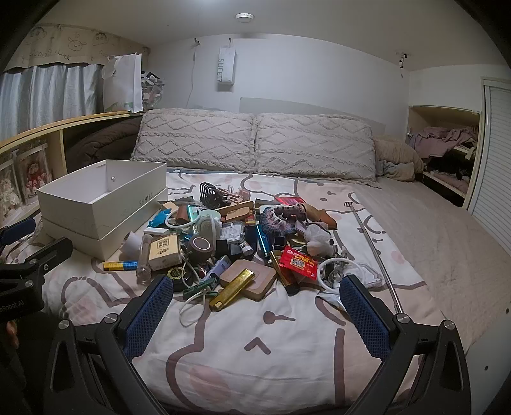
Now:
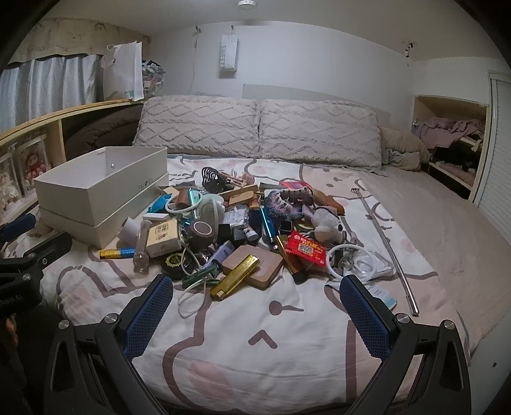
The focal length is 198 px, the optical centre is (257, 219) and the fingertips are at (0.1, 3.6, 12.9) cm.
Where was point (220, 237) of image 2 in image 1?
[218, 252]
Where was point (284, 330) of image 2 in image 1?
[277, 338]
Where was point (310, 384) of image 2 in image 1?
[302, 386]
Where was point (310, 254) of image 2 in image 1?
[302, 268]
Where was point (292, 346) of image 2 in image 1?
[285, 352]
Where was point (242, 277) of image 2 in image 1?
[238, 289]
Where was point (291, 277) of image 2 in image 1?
[284, 289]
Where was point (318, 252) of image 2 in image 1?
[309, 266]
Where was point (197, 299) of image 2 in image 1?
[197, 309]
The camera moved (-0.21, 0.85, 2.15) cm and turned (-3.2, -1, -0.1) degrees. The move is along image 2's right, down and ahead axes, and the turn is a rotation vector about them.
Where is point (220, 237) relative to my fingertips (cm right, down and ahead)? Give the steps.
Match in image 1: (218, 252)
Lens distortion: small
With the camera's turn undone = (218, 252) rotated by (3.2, 1, 0.1) degrees = (222, 241)
Parallax in y = 241 - 237 = 4 px, too small to triangulate
Estimated depth ≈ 30.9 cm
Right of the camera = (x - centre x) · depth / focal length = (220 - 257) · 30.9 / 198 = -5.8 cm
Down from the camera = (y - centre y) · depth / focal length = (237 - 219) · 30.9 / 198 = 2.8 cm
Offset = (right, down, depth) - fingertips = (-5.8, 2.8, 30.9) - (0.1, 3.6, 12.9) = (-5.9, -0.8, 18.0) cm
Between the fingers? no
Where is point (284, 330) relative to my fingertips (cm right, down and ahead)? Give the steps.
Match in image 1: (277, 338)
Lens distortion: too large to triangulate
Estimated depth ≈ 18.9 cm
Right of the camera ≈ 2.9 cm
Down from the camera ≈ 12.1 cm
Offset = (right, down, depth) - fingertips = (2.9, 12.1, 18.9) - (0.1, 3.6, 12.9) = (2.8, 8.5, 6.0) cm
Between the fingers? no
